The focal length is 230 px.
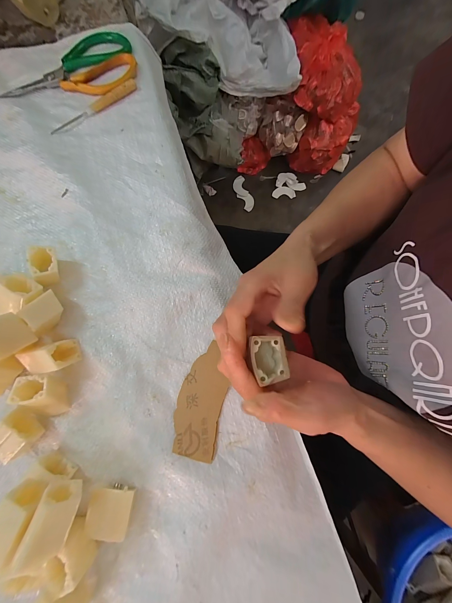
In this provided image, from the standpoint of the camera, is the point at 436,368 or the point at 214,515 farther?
the point at 214,515

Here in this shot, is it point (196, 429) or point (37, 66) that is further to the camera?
point (37, 66)

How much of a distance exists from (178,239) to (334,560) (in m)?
0.355

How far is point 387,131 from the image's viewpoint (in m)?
1.183

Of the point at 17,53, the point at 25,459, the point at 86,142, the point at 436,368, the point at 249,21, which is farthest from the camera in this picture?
the point at 249,21

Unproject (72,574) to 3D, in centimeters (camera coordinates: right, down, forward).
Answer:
(-12.2, 21.6, 18.5)

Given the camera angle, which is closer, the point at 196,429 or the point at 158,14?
the point at 196,429

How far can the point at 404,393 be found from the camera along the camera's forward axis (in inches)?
7.88

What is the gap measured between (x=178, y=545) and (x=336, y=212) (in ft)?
1.162

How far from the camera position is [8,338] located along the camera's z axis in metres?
0.212

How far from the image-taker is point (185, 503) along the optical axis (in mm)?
219

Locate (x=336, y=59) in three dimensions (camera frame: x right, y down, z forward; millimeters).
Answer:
(413, -901, 871)

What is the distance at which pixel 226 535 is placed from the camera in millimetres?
212

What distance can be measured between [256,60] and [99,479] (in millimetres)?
1222

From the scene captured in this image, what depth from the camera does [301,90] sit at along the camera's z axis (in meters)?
0.866

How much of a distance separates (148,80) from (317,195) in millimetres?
939

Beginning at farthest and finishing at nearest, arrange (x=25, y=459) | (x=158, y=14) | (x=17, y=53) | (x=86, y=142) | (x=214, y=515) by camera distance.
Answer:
1. (x=158, y=14)
2. (x=17, y=53)
3. (x=86, y=142)
4. (x=25, y=459)
5. (x=214, y=515)

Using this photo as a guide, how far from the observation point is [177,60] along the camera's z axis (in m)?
0.709

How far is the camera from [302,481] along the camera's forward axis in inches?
9.15

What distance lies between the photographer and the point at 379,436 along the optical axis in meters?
0.190

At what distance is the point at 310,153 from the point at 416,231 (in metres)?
1.040

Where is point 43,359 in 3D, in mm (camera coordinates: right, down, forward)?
(-174, 55, 222)

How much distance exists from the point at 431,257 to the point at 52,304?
1.139ft
